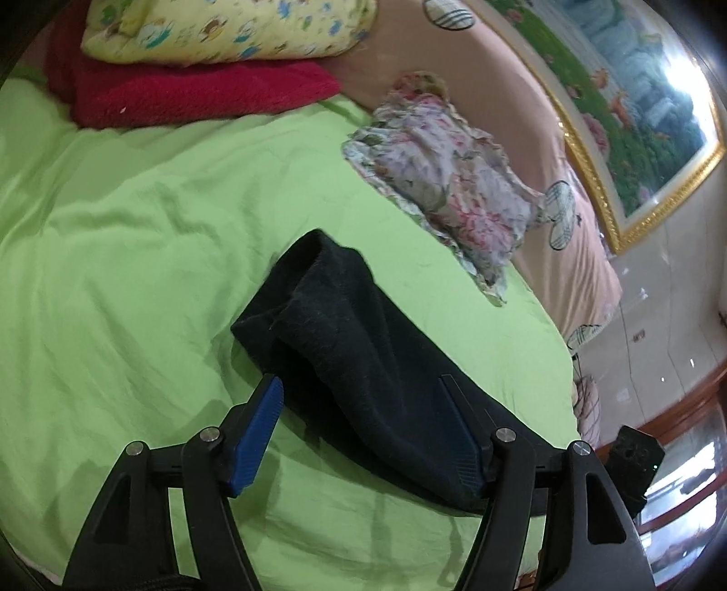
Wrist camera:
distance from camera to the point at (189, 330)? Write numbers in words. One hundred thirty-eight millimetres.
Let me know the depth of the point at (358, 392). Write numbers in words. One hundred forty-six millimetres.
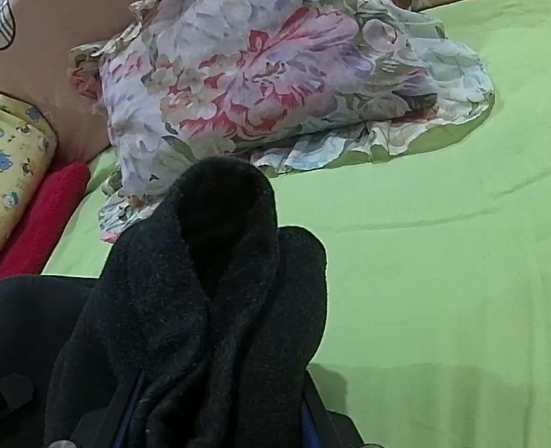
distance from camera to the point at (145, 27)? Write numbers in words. Three hundred ninety-five millimetres.
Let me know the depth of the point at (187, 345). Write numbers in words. One hundred millimetres.
